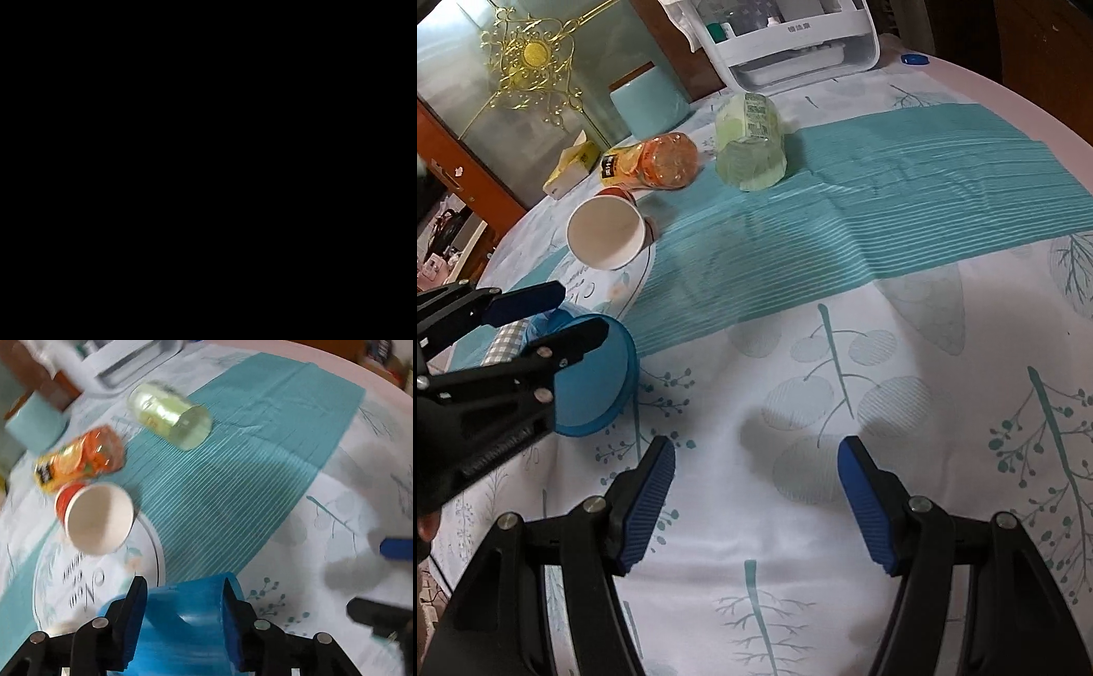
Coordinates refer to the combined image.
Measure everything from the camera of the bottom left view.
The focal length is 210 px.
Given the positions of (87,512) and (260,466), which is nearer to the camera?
(87,512)

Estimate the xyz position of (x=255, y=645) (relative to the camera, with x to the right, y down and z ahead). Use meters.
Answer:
(0.021, 0.051, 0.067)

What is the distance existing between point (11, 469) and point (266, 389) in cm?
66.8

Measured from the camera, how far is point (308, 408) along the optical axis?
24.5 cm

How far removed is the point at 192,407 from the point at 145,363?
31.3 centimetres

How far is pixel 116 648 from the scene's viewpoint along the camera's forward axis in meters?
0.059

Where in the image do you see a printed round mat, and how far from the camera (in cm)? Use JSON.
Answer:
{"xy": [96, 582], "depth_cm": 19.1}

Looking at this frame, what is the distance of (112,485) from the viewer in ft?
0.585

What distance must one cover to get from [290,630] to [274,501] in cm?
11.4

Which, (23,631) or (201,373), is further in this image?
(201,373)

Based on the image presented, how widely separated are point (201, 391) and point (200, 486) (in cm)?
18.8

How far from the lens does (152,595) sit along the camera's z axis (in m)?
0.116

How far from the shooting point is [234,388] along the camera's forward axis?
29.4 cm

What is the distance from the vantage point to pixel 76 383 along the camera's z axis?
0.372 m

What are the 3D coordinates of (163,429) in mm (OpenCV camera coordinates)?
(-43, -85, 217)

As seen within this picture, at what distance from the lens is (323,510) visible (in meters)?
0.178

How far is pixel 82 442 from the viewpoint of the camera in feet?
0.712

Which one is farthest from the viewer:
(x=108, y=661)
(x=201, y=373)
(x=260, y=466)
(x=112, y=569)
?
(x=201, y=373)
